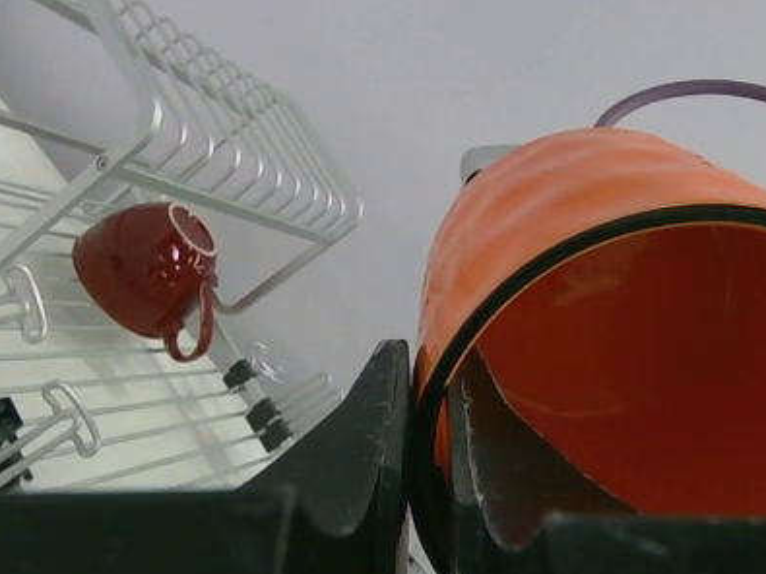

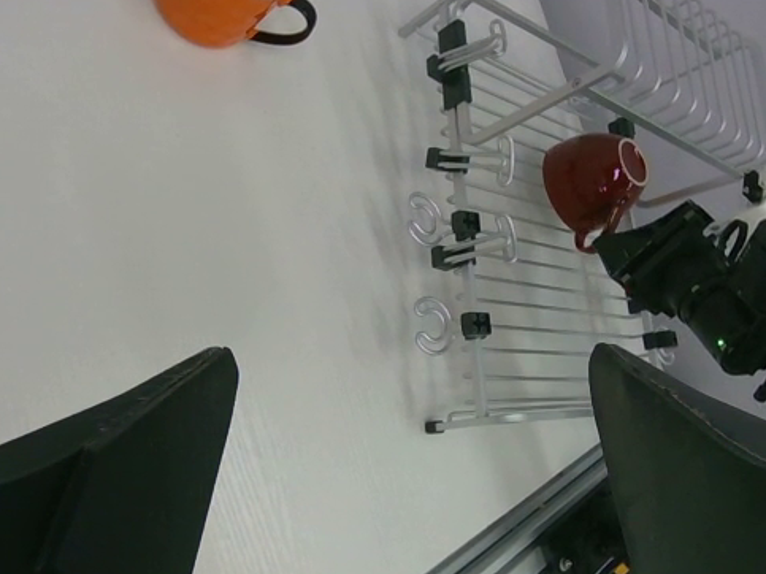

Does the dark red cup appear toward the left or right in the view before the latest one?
Left

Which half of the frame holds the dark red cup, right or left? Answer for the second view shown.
Right

